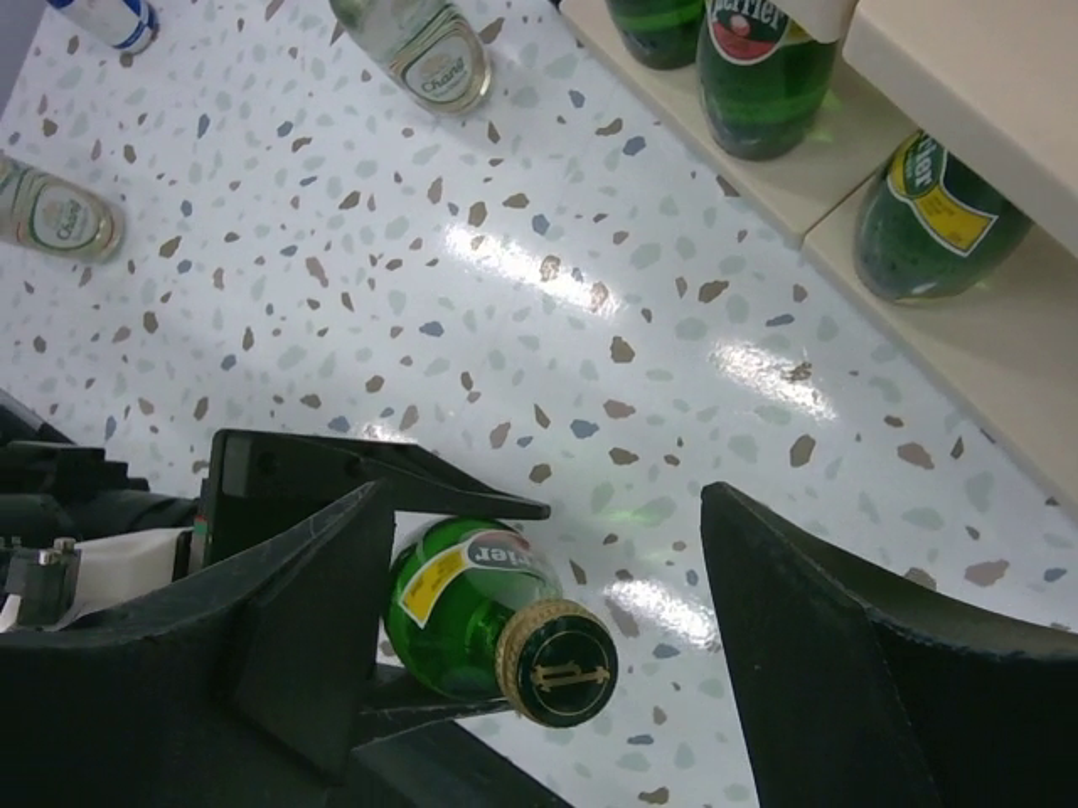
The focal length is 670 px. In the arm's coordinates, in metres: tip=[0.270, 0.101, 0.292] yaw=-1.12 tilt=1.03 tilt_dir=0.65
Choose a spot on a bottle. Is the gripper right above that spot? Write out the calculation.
Bottle: pixel (480, 623)
Where the gripper would land: (690, 494)
Gap right in the picture ≈ -0.033 m
Gap up in the picture ≈ -0.038 m
Picture right, in the arm's axes = (cos(yaw), sin(yaw)) = (cos(-1.12), sin(-1.12)) = (0.436, -0.900)
Picture up, in the arm's axes = (-sin(yaw), cos(yaw)) = (0.900, 0.436)
Move = gap right · picture right + gap up · picture up = -0.033 · (0.436, -0.900) + (-0.038) · (0.900, 0.436) = (-0.049, 0.013) m
Target = tip + move = (0.270, 0.101) + (-0.049, 0.013) = (0.221, 0.114) m
Length of the move = √((-0.049)² + 0.013²) = 0.051 m
Lined up (within 0.02 m)? 0.051 ≥ 0.02, so no
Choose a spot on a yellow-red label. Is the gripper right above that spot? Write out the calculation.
Yellow-red label: pixel (952, 223)
Where the gripper would land: (690, 494)
Gap right in the picture ≈ 0.120 m
Gap up in the picture ≈ 0.105 m
Picture right, in the arm's axes = (cos(yaw), sin(yaw)) = (cos(-1.12), sin(-1.12)) = (0.436, -0.900)
Picture up, in the arm's axes = (-sin(yaw), cos(yaw)) = (0.900, 0.436)
Move = gap right · picture right + gap up · picture up = 0.120 · (0.436, -0.900) + 0.105 · (0.900, 0.436) = (0.147, -0.062) m
Target = tip + move = (0.270, 0.101) + (0.147, -0.062) = (0.417, 0.039) m
Length of the move = √(0.147² + (-0.062)²) = 0.160 m
Lined up (within 0.02 m)? 0.160 ≥ 0.02, so no
